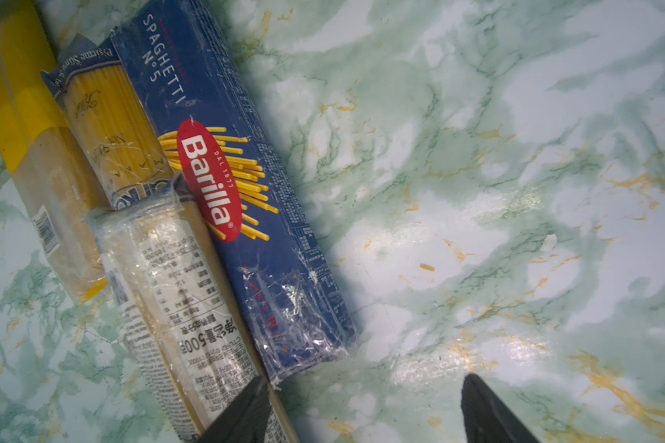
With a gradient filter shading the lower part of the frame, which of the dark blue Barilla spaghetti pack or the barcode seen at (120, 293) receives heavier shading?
the barcode
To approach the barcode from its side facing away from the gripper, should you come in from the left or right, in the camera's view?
left
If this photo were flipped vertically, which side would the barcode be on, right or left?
left
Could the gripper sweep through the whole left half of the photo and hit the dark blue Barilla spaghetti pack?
yes
